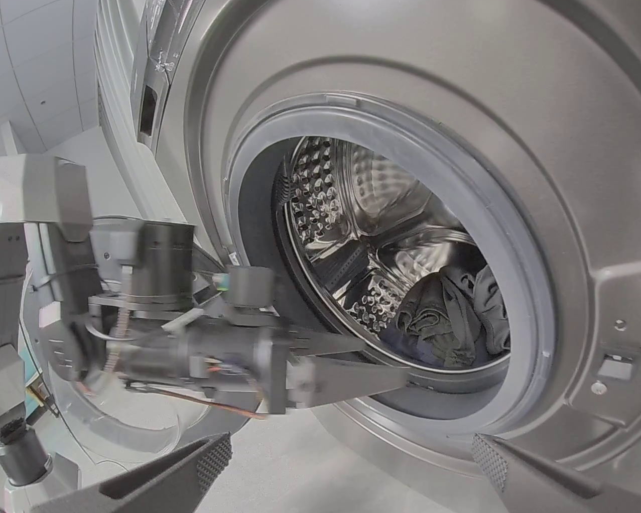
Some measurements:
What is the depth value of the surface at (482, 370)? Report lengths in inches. The surface at (482, 370) sits about 8.7 in away.
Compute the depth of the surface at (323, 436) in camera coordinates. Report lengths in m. Looks like 0.586 m.
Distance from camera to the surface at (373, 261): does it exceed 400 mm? Yes
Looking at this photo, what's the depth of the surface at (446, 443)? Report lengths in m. 0.204 m from the camera.
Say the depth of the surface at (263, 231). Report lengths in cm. About 31.7 cm from the camera.
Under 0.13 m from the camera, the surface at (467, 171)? Yes
